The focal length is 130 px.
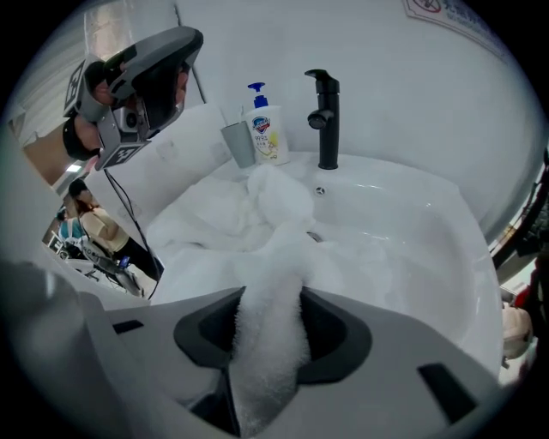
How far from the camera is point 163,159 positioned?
0.962 feet

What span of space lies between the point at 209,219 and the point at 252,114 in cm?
25.1

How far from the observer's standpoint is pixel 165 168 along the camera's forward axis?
0.305m

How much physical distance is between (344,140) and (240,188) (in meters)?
0.290

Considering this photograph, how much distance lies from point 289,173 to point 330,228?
16.0 cm

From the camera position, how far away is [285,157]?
310 mm

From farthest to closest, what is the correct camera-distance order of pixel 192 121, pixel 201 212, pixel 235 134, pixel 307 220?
pixel 192 121 → pixel 235 134 → pixel 201 212 → pixel 307 220

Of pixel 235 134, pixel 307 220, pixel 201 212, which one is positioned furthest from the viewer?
pixel 235 134

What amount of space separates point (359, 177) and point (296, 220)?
0.536ft

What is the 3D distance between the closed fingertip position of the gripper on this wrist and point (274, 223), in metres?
0.146

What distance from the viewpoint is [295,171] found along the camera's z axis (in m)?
0.289

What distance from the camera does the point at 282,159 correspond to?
310 mm

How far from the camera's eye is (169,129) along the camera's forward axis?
10.89 inches

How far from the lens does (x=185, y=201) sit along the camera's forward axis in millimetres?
284

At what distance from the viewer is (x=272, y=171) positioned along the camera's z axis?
23.7 cm

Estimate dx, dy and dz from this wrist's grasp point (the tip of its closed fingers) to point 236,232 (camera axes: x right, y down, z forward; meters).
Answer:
(-0.067, -0.033, 0.130)

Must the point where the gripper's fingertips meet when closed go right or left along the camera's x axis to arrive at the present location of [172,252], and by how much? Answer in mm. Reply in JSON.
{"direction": "left", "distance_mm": 164}

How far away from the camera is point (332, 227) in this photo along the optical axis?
286mm

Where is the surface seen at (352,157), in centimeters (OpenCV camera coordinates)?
(19.5, -16.3, 27.7)

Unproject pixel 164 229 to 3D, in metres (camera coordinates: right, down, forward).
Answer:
(-0.209, 0.013, 0.199)

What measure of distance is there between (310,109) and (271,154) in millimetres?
165

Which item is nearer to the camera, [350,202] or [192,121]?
[350,202]

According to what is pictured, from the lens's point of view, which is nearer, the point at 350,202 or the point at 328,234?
the point at 350,202

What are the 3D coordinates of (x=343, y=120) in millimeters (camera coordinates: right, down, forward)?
(167, -251, 247)

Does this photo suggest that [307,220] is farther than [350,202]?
No

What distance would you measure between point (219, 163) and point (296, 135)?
0.303 metres
